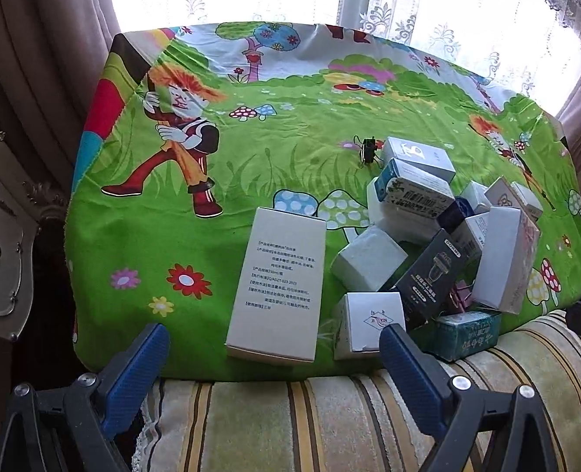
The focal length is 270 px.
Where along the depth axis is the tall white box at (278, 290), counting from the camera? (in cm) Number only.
15.5

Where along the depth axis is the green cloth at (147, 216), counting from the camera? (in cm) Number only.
20.7

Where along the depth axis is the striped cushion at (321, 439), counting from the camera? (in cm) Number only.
11.4

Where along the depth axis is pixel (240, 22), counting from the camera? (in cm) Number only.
44.0

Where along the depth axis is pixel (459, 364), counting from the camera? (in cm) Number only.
15.9

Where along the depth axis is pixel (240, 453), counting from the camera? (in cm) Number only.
10.9

